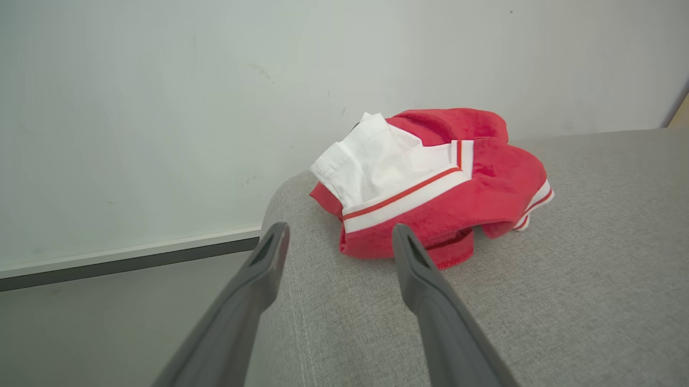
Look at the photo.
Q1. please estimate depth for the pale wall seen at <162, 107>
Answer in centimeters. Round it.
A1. 48 cm

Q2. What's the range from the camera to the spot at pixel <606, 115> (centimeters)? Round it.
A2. 78 cm

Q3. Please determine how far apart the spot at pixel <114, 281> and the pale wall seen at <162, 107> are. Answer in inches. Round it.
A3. 18 in

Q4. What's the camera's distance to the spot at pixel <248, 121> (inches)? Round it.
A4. 21 in

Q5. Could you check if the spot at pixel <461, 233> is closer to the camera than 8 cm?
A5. No

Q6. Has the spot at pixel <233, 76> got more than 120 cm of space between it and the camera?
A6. No

